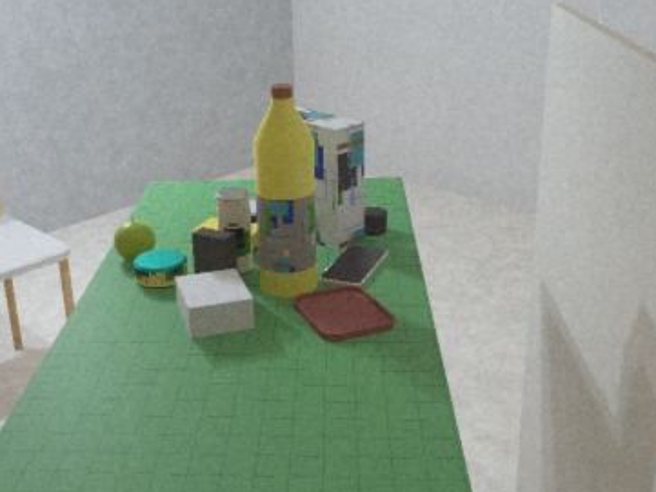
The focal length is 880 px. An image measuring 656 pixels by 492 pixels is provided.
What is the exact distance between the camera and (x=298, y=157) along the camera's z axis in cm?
124.3

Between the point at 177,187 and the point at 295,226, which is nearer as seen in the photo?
the point at 295,226

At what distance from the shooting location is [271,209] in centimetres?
127.1

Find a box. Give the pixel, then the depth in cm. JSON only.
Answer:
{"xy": [213, 251], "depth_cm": 130.7}

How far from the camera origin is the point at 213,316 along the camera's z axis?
1.202m

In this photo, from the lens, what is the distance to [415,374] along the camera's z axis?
1.116 m

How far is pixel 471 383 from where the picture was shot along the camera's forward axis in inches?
101.13

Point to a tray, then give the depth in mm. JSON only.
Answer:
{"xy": [344, 313], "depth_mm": 1265}

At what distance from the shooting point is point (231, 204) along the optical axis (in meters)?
1.344

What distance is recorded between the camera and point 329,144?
141.7 cm

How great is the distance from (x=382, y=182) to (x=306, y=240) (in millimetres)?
541

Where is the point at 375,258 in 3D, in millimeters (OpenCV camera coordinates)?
(75, 20, 1430)

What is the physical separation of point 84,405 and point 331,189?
574mm

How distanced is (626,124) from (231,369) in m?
0.660

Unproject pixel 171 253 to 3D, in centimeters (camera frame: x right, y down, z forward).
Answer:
(-25.0, 1.2, 139.3)

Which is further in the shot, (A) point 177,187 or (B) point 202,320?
(A) point 177,187

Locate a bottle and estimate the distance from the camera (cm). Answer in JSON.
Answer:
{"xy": [286, 198], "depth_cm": 126.0}

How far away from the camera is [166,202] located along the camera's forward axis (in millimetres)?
1720

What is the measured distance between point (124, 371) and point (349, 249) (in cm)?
48.0

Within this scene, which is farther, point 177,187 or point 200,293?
point 177,187
